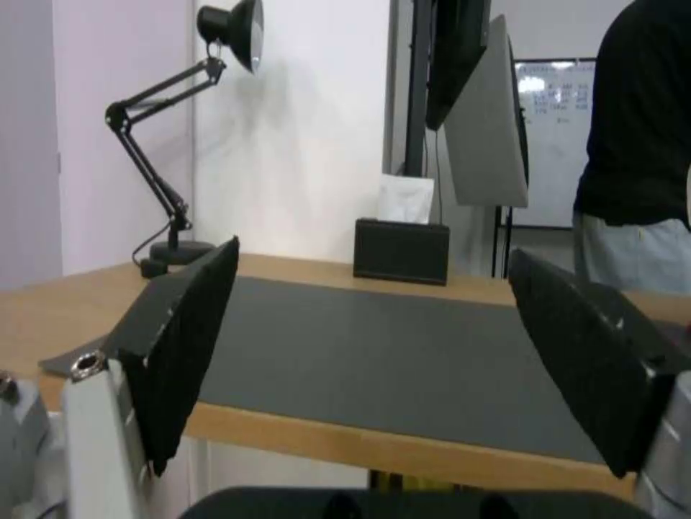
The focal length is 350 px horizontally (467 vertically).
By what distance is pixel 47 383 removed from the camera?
0.302m

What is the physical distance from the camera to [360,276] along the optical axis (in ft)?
2.443

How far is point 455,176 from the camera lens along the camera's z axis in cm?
207.5

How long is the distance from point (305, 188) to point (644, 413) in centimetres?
87.1

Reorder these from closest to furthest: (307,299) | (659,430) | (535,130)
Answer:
(659,430), (307,299), (535,130)

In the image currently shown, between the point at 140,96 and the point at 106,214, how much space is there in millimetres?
349

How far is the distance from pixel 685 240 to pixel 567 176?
153.1 centimetres

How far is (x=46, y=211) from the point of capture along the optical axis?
0.942 m

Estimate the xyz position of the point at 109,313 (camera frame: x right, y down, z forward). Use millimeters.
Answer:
(-307, 54, 457)

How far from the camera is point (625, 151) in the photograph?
1.150m

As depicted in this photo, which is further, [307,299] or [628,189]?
[628,189]

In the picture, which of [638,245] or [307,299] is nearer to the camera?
[307,299]

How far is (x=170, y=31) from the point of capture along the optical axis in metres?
0.909

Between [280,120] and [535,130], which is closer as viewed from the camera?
[280,120]

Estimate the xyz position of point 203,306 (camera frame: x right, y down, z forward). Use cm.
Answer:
(-4.1, 1.0, 10.1)

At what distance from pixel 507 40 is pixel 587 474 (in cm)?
171.7

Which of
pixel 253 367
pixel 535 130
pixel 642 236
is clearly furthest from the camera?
pixel 535 130

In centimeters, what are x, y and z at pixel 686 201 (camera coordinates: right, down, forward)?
(105.9, -13.3, 107.5)

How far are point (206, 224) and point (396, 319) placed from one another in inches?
26.08

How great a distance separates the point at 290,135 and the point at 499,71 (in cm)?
120.3

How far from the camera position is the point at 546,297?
105 mm

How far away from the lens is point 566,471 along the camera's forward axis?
0.784ft

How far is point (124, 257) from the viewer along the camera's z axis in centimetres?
97.5
